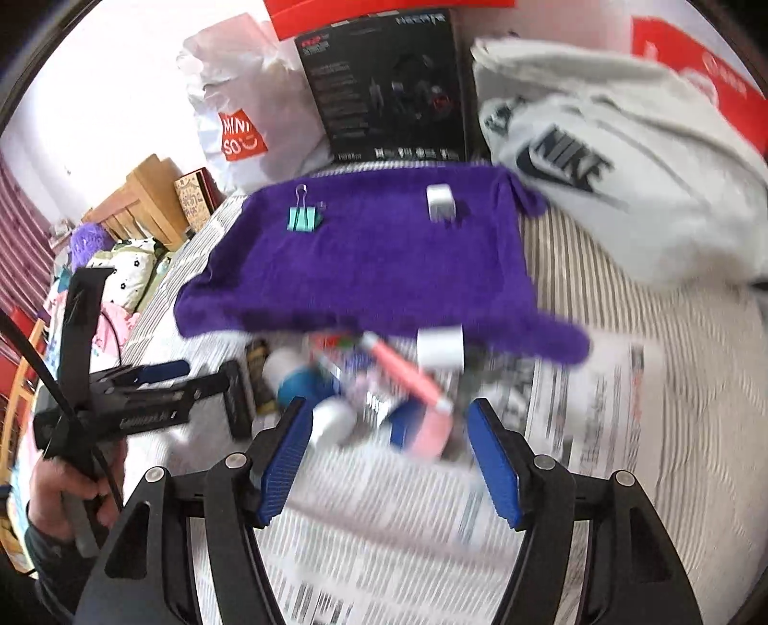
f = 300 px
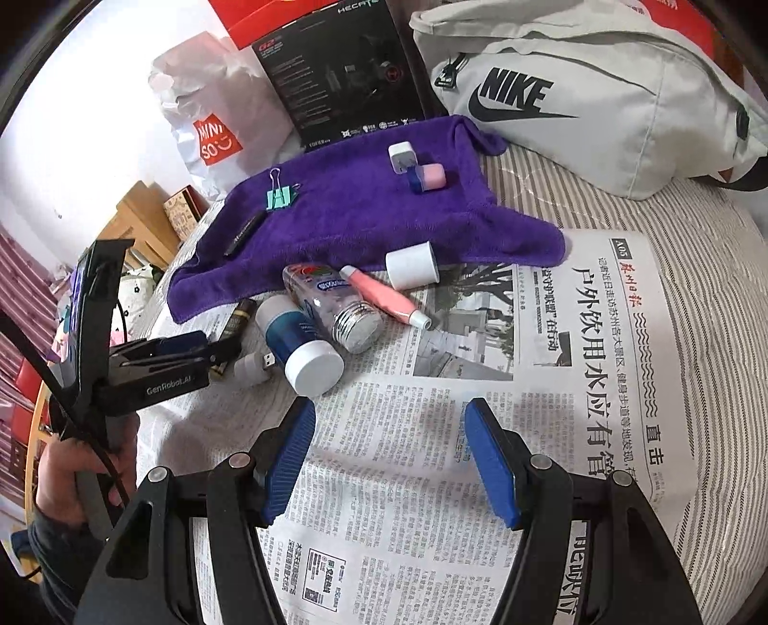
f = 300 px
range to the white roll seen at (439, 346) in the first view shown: 19.3cm
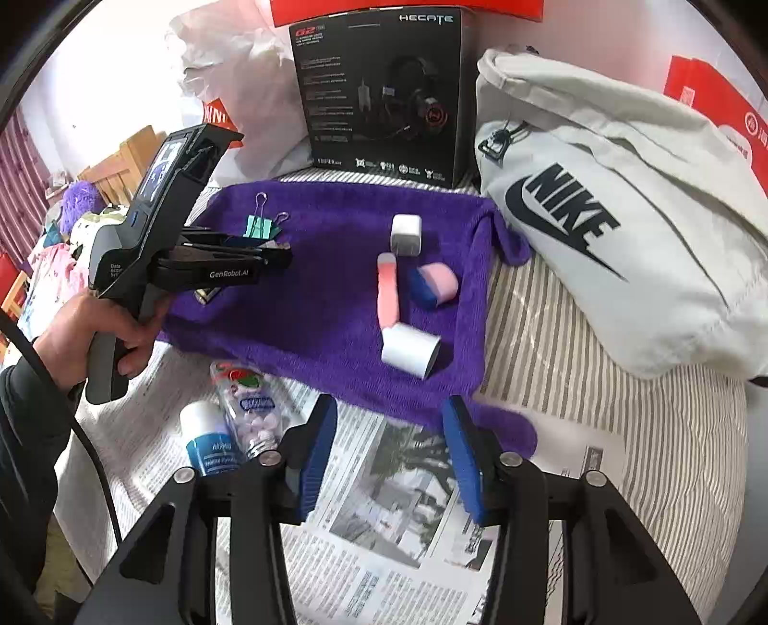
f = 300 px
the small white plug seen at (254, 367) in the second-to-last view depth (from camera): 19.1cm
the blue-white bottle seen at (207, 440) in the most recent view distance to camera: 14.9cm
